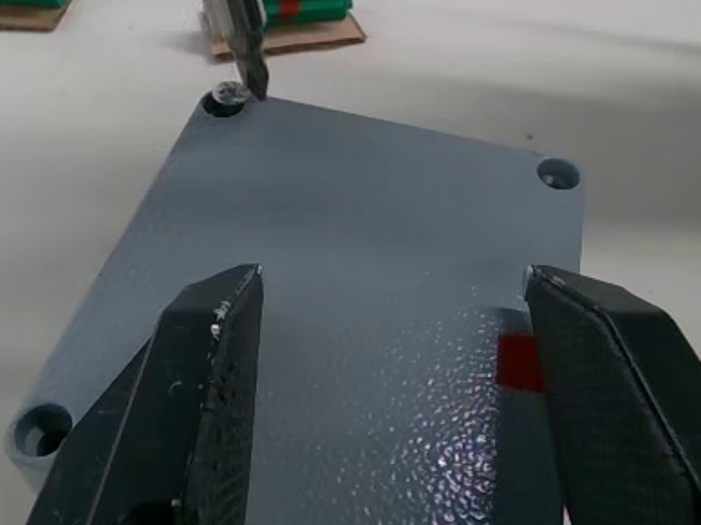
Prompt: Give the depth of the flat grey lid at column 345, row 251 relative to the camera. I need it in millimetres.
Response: 111 mm

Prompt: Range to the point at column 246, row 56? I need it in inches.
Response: 4.6 in

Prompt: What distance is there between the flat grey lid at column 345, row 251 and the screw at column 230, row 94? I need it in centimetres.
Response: 4.1 cm

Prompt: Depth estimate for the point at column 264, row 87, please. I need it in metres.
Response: 0.127 m

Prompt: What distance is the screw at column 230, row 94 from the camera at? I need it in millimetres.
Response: 129 mm

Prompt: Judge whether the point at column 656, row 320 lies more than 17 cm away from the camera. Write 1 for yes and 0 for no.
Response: 0

